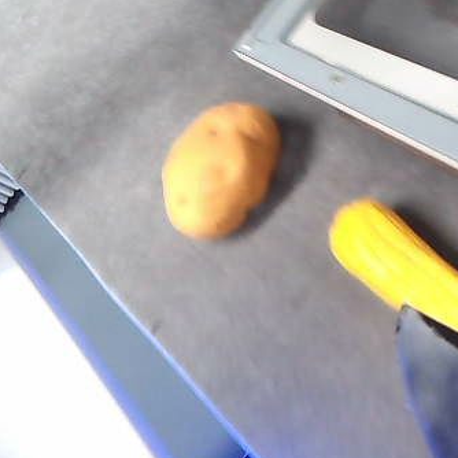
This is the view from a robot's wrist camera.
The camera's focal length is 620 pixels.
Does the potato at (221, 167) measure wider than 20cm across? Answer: nope
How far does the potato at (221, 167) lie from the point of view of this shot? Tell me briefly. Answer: Looking through the camera, the potato at (221, 167) is about 36.9cm away.
